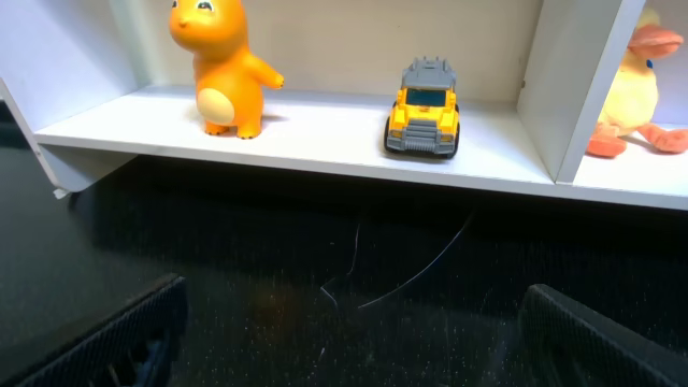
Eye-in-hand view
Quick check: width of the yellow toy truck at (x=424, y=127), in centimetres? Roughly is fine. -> Maybe 5 centimetres.
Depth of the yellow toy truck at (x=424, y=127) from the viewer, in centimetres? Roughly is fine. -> Approximately 28 centimetres.
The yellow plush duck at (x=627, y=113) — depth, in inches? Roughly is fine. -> It's 12 inches away.
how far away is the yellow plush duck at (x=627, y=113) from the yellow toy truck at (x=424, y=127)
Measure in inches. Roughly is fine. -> I'd say 7 inches.
